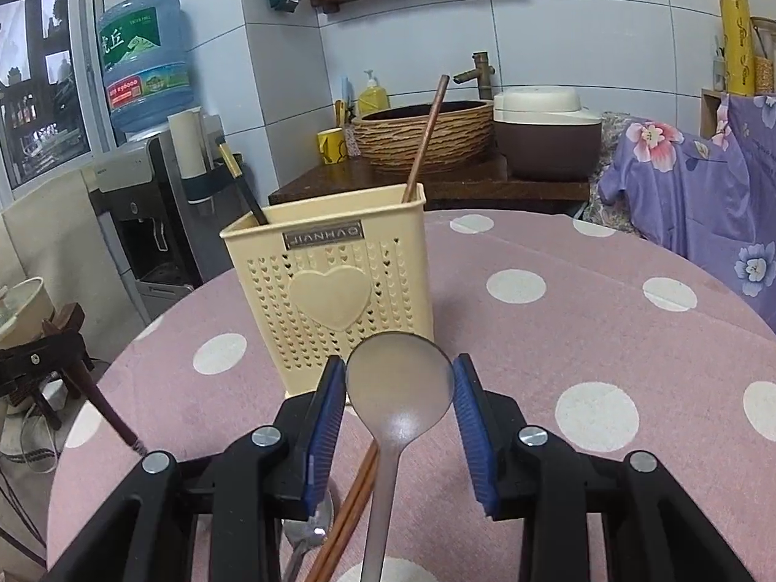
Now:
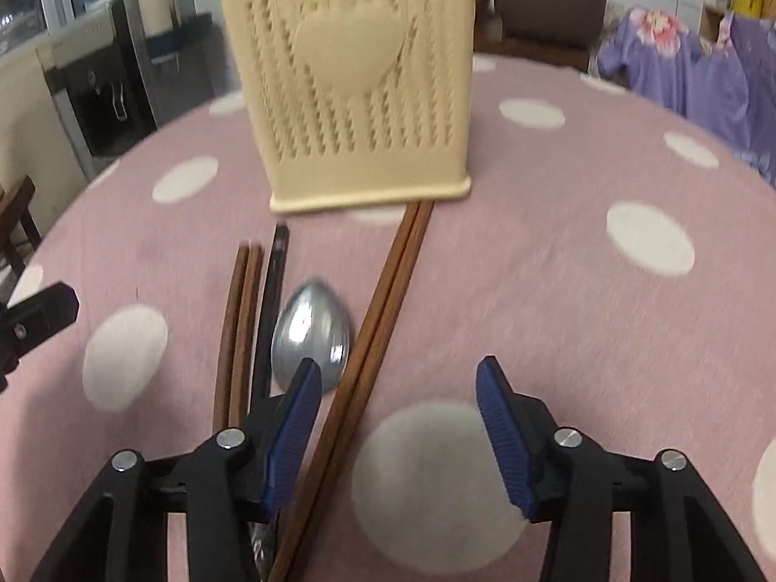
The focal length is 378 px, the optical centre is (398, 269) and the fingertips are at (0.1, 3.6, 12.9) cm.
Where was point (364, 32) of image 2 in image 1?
[338, 284]
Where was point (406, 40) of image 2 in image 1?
[371, 289]
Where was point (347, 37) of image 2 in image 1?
[326, 288]
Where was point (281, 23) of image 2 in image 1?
[276, 278]
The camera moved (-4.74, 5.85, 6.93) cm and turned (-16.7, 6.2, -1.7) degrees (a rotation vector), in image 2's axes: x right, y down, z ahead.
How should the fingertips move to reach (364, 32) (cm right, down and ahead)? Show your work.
In image 1: (338, 284)
Lens distortion: too large to triangulate
Depth ~ 16.2 cm
Right of the camera ~ -1.7 cm
Down from the camera ~ -11.9 cm
From the fingertips = (right, down, depth) - fingertips = (-1.7, -11.9, 16.2) - (0.1, 3.6, 12.9) = (-1.8, -15.5, 3.3) cm
Is that point where the fingertips would close? no
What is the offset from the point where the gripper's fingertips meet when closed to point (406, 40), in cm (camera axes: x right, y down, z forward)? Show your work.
In image 1: (371, 289)
Lens distortion: too large to triangulate
Depth ~ 16.6 cm
Right of the camera ~ 0.4 cm
Down from the camera ~ -11.6 cm
From the fingertips = (right, down, depth) - fingertips = (0.4, -11.6, 16.6) - (0.1, 3.6, 12.9) = (0.3, -15.2, 3.7) cm
Is that point where the fingertips would close? no
